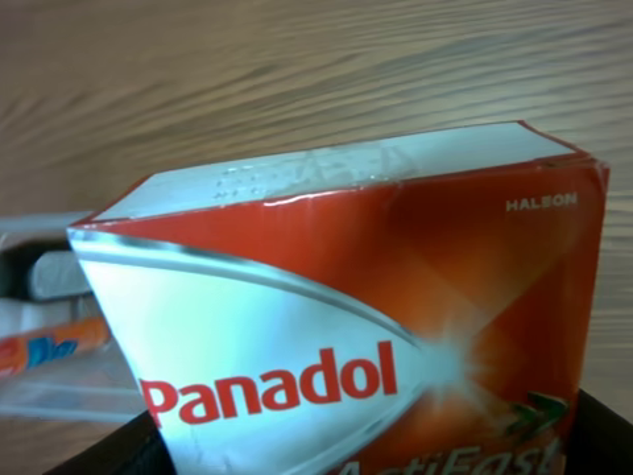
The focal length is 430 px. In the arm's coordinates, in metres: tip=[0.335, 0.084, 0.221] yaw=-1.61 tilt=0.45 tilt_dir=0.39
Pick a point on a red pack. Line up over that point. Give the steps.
Red pack: at (343, 285)
Spot straight below the gripper: (375, 392)
Gap right in the image ≈ 0.002 m
Gap up in the image ≈ 0.029 m
Image right, in the arm's axes = (cos(yaw), sin(yaw)) = (cos(-1.61), sin(-1.61)) = (-0.039, -0.999)
Image up, in the arm's axes = (-sin(yaw), cos(yaw)) = (0.999, -0.039)
Move = gap right × image right + gap up × image up = 0.002 × (-0.039, -0.999) + 0.029 × (0.999, -0.039) = (0.029, -0.003) m
Target = tip + move = (0.335, 0.084) + (0.029, -0.003) = (0.364, 0.081) m
Length of the move = √(0.029² + (-0.003)²) = 0.029 m
Lined up already (within 0.02 m)? 0.029 ≥ 0.02, so no
